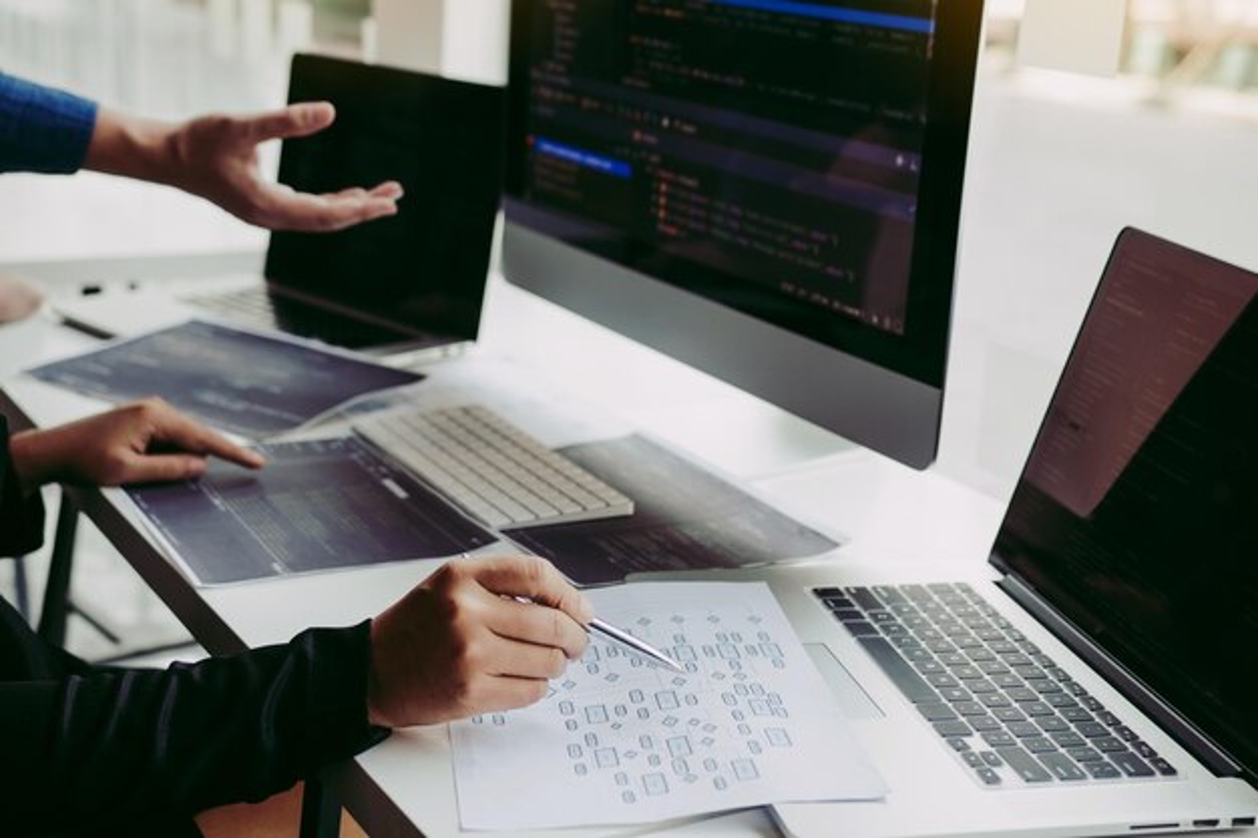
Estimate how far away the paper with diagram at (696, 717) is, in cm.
84.3
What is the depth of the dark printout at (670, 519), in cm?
118.5
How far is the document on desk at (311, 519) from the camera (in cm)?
117.1
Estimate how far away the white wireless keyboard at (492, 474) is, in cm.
127.9
